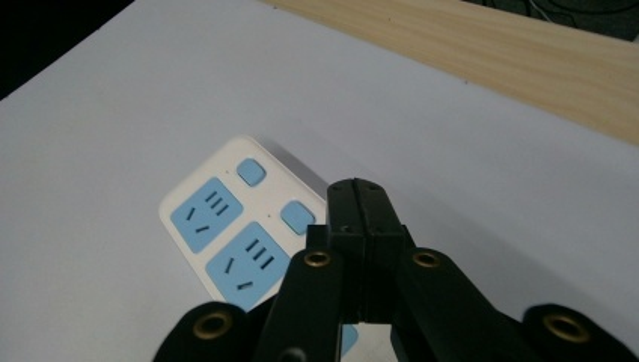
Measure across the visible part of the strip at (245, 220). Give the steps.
Real span ≈ 7.2 cm
Opposite edges: (193, 269), (297, 173)
Span in pixels = √((297 − 193)² + (269 − 173)²) = 142 px
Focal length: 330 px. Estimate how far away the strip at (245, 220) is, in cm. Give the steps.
Depth = focal length × real span / span in pixels = 330 × 7.2 / 142 = 16.7 cm
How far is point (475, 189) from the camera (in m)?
0.176
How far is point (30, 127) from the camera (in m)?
0.326
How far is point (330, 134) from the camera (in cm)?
22.0
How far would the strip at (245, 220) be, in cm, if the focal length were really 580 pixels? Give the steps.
Depth = focal length × real span / span in pixels = 580 × 7.2 / 142 = 29.4 cm
